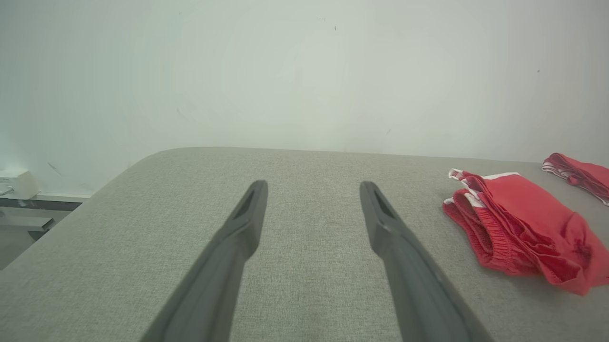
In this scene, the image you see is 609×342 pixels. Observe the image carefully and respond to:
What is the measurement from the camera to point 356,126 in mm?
666

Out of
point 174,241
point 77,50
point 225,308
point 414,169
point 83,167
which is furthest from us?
point 83,167

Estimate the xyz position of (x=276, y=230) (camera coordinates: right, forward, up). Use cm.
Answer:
(-3.5, 28.0, -6.1)

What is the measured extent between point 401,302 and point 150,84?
75.4cm

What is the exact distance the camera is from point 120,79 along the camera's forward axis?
59.4 centimetres

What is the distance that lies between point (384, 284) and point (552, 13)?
81.5 centimetres

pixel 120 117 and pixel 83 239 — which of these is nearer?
pixel 83 239

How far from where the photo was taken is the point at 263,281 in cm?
22.6

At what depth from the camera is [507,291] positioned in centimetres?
22.5

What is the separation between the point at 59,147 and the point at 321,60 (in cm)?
84.2

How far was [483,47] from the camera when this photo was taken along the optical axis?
57.0 cm

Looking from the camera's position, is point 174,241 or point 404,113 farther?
point 404,113

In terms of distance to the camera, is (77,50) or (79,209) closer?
(79,209)

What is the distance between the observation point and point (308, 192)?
34.5 centimetres

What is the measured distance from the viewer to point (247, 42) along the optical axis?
56.2cm

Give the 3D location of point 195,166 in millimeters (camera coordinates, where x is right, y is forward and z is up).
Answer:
(-201, 419, 26)

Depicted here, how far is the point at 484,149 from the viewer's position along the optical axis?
0.71 metres

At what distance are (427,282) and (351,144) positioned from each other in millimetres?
650

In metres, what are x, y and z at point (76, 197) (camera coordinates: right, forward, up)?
(-0.803, 0.770, -0.061)

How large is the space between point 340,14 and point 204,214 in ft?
1.78

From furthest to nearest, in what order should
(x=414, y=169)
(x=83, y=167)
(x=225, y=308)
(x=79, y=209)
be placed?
1. (x=83, y=167)
2. (x=414, y=169)
3. (x=79, y=209)
4. (x=225, y=308)

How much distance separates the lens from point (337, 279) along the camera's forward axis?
0.759ft

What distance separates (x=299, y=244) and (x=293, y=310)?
7.4cm
